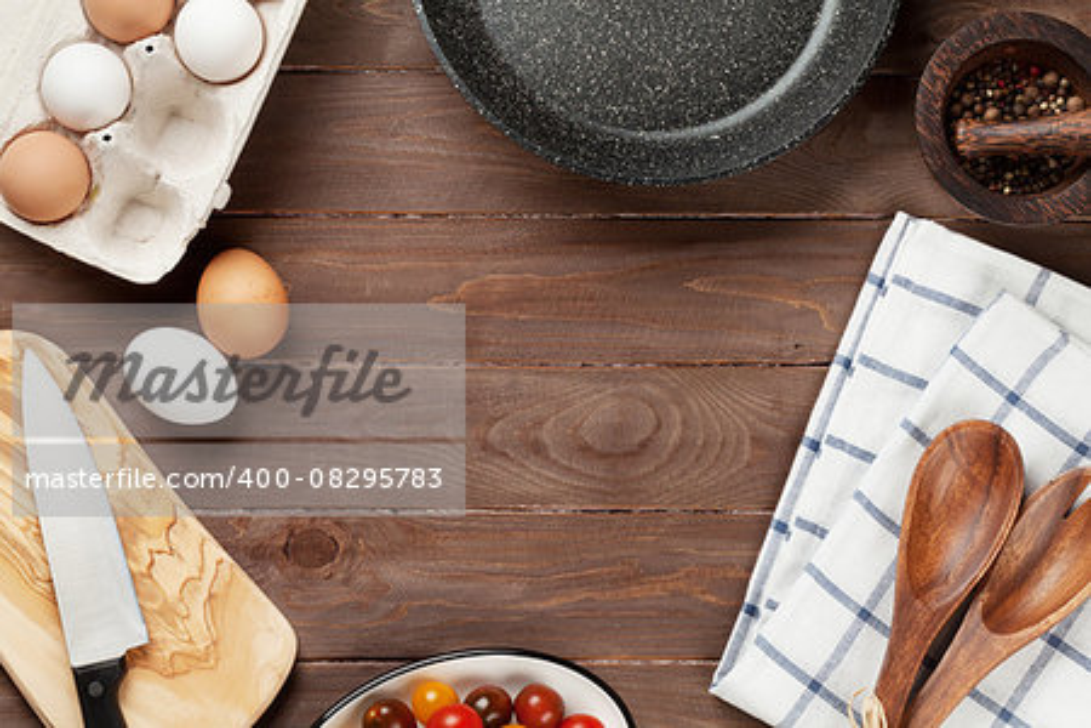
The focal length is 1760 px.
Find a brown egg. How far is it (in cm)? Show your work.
Pixel: (243, 304)
Endpoints: (229, 251), (255, 355)
Size in the image = √((255 - 229)² + (355 - 251)²) = 107 px
Real size ≈ 5.0 cm
Distance from the camera = focal length × real size / size in the image = 1760 × 5.0 / 107 = 82.2 cm
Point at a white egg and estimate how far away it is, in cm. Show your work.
Pixel: (180, 377)
Endpoints: (129, 345), (233, 408)
Size in the image = √((233 - 129)² + (408 - 345)²) = 122 px
Real size ≈ 5.8 cm
Distance from the camera = focal length × real size / size in the image = 1760 × 5.8 / 122 = 83.7 cm
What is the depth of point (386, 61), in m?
0.852
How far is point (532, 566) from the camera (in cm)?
85.7
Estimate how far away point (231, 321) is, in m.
0.810
